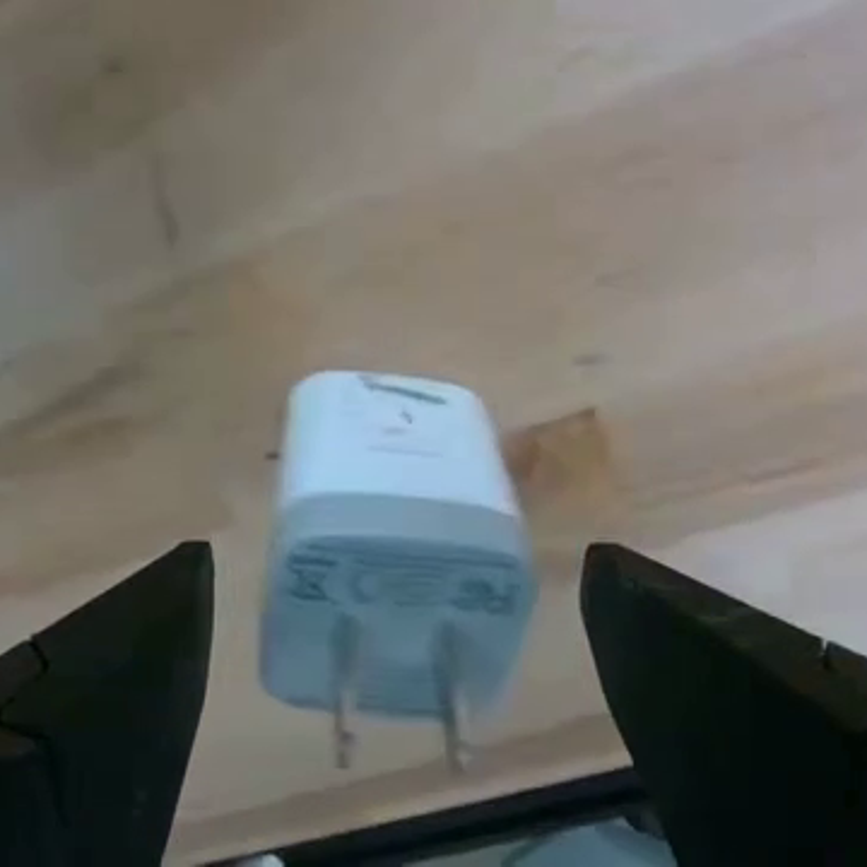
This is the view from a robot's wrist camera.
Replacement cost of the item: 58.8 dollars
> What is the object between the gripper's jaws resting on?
The white plug adapter is on a wooden surface.
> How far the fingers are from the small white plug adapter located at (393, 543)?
about 21 millimetres
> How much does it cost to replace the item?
Replacing the item costs 58.8 dollars.
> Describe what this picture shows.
A white two-pronged plug adapter lies on a light wood-grain surface between the two dark jaws of a gripper, with a dark-edged object partly visible at the bottom.
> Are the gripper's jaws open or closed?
Open
